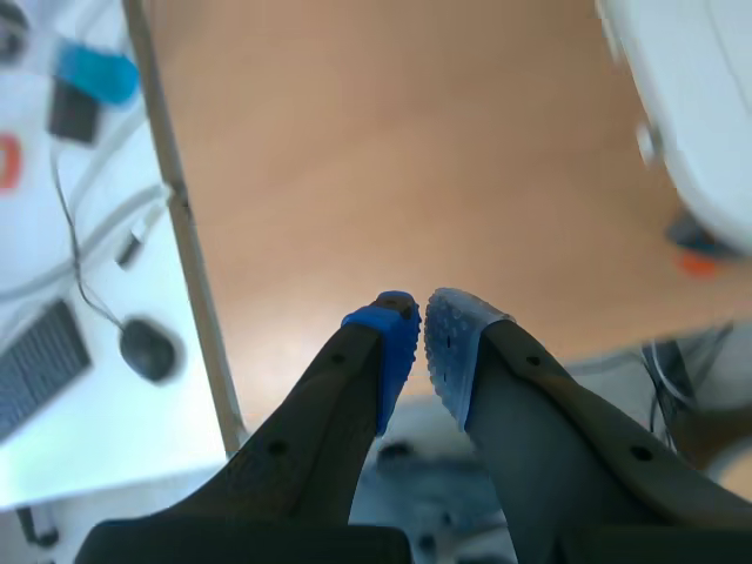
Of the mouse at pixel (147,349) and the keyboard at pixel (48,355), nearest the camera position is the mouse.
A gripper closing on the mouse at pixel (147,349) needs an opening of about 6.0cm.
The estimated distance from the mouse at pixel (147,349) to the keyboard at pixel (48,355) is 22.6cm.
